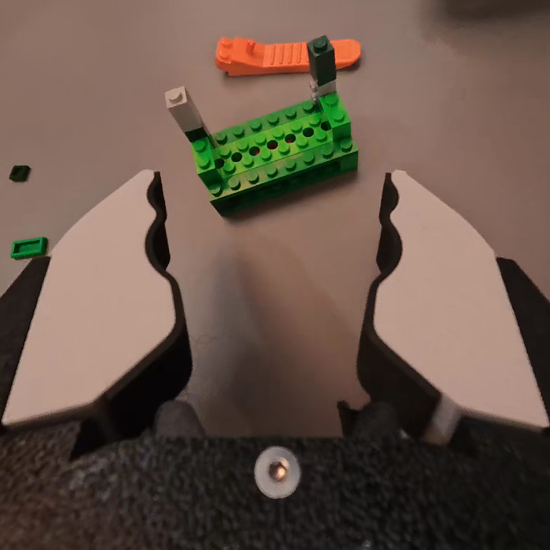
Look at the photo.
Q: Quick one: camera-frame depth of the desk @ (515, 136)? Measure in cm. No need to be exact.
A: It's roughly 16 centimeters from the lens.
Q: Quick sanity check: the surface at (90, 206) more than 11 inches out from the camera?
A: no
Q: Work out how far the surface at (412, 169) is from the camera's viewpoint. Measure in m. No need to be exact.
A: Roughly 0.16 meters.
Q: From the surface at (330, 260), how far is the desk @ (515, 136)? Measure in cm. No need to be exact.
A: My estimate is 9 centimeters.
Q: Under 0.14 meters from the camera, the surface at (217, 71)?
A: no
